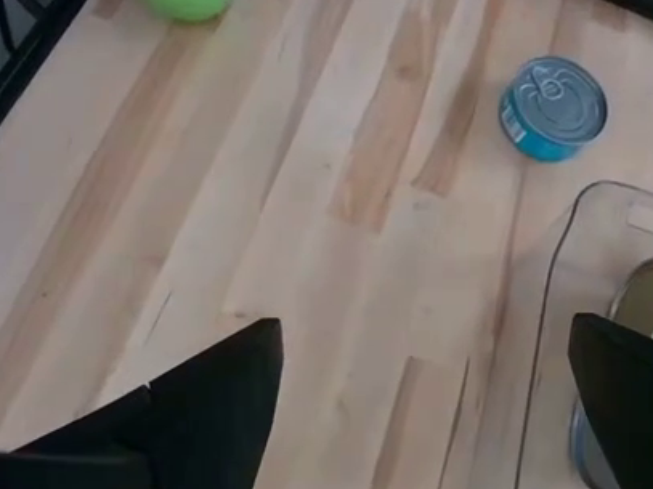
Operator: Compute the x-y correction (gripper frame, no approach) needed to point the gripper at the can near (554, 113). Tell me briefly.
Robot: I'd say 125 mm to the right and 17 mm up.
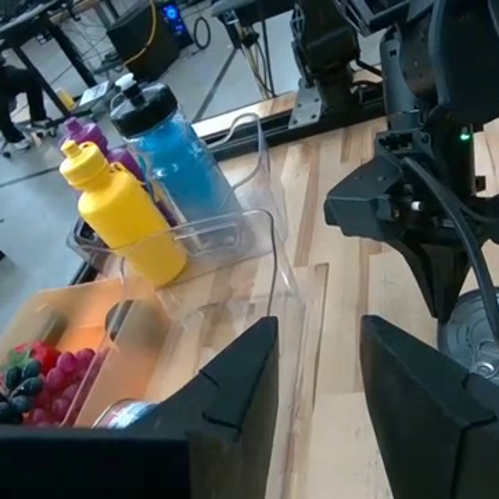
Operator: Compute the x-y correction (gripper frame, no approach) needed to point the gripper at the tin can near (128, 409). Tell me briefly.
Robot: I'd say 127 mm to the left and 172 mm down.
